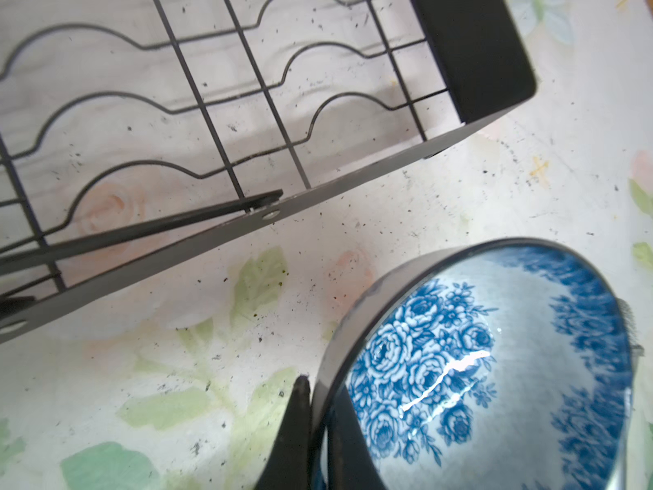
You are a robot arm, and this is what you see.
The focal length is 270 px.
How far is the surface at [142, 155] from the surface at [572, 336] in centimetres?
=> 21.5
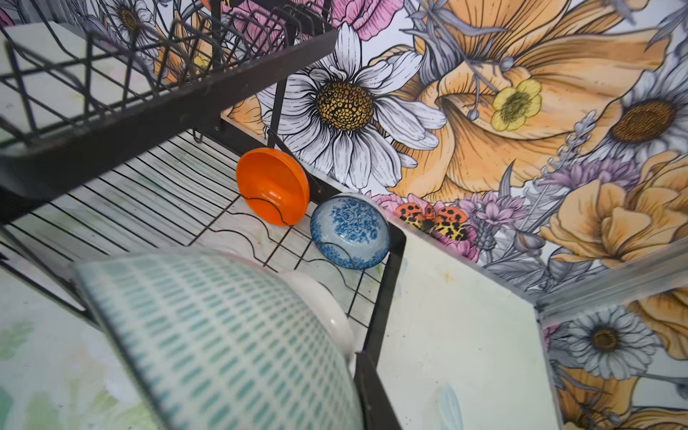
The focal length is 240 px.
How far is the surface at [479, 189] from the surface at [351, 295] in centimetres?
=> 29.4
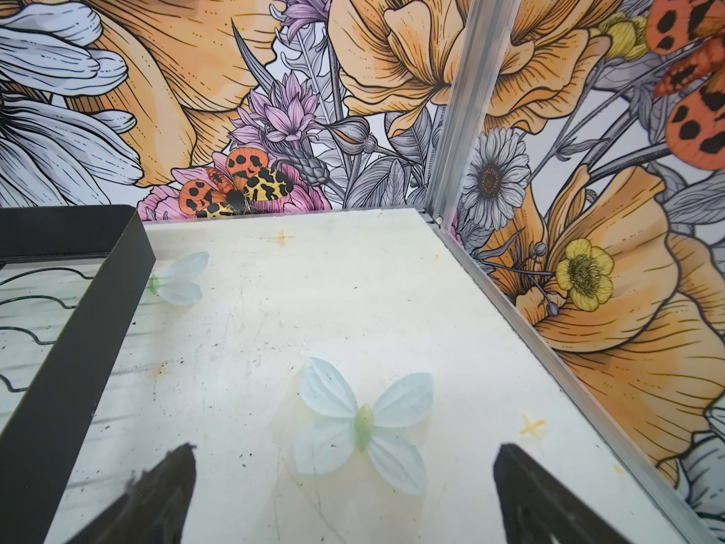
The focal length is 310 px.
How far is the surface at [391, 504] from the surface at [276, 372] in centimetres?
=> 11.6
